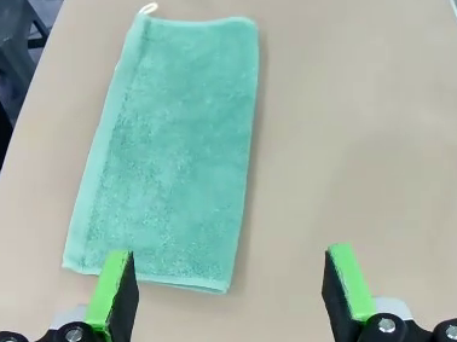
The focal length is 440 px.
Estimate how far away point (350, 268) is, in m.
0.129
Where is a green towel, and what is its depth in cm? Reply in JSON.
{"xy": [165, 177], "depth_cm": 46.5}
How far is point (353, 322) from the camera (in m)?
0.108
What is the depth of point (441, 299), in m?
0.402
